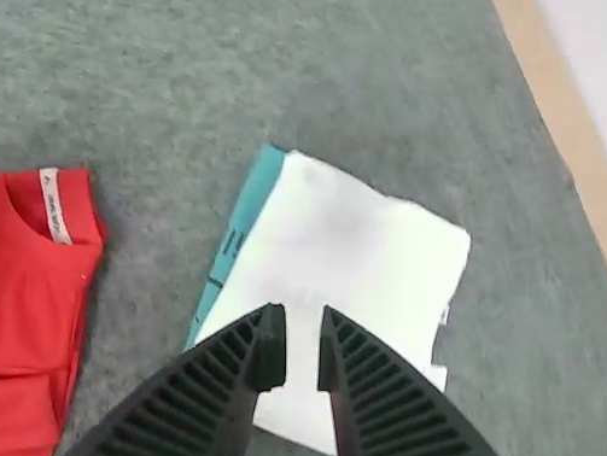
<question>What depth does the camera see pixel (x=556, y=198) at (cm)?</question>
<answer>44.1 centimetres</answer>
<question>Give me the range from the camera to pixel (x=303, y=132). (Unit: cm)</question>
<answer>40.8 centimetres</answer>
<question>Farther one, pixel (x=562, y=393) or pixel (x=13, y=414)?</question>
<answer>pixel (x=562, y=393)</answer>
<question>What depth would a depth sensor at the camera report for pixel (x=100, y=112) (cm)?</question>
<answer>37.7 centimetres</answer>
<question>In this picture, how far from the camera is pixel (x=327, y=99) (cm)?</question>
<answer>42.2 centimetres</answer>
